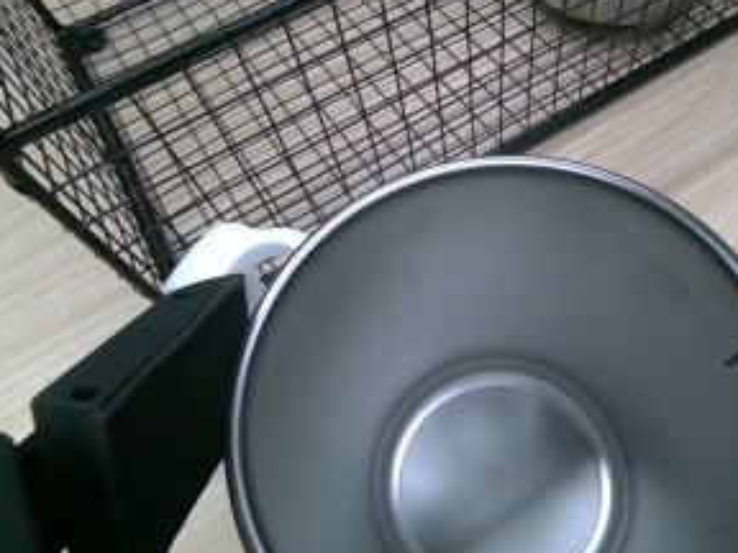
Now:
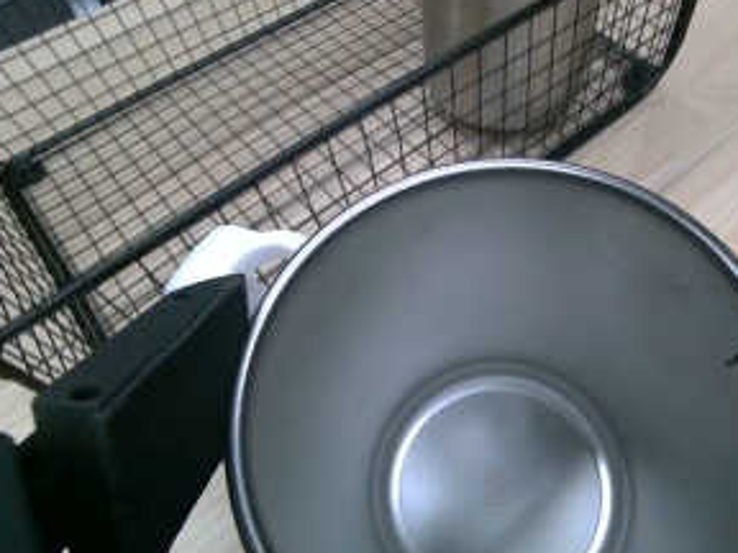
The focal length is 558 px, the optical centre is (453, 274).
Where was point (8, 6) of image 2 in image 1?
out of view
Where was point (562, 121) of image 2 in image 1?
[681, 22]
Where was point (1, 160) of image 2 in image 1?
[64, 23]
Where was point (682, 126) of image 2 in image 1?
out of view
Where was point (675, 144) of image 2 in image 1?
out of view
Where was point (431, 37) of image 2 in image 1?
out of view
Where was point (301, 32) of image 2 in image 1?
out of view
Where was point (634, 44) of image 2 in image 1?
out of view
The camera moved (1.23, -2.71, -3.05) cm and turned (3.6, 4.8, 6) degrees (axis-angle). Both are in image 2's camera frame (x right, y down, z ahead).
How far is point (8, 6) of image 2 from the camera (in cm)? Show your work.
In image 1: out of view, so can't triangulate
Depth ~ 149.6 cm
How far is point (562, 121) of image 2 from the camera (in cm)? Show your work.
In image 1: (681, 22)
Lens distortion: small
Corrected for the turn = (681, 22) rotated by (-3.6, -4.8, -6) degrees = (599, 51)
Shift in y = 51 - 121 = -70 px
Pixels from centre = 51 - 274 = -223 px
Depth = (focal length * move down - pixels from centre * move ahead) / shift = (558 * (-2.71) - (-223) * (-3.05)) / (-70) = (-1512.18 - 680.15) / (-70) = -2192.33 / (-70) = 31.3 cm
